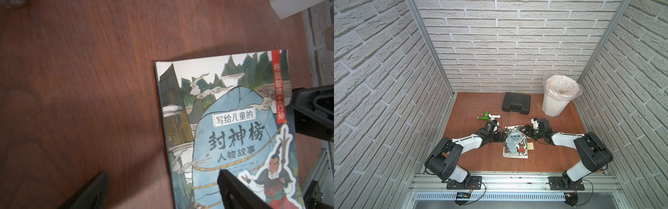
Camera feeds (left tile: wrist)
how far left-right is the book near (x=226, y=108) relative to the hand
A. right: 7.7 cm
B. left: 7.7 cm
A.
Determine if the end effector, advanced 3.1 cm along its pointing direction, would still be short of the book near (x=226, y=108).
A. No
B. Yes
B.
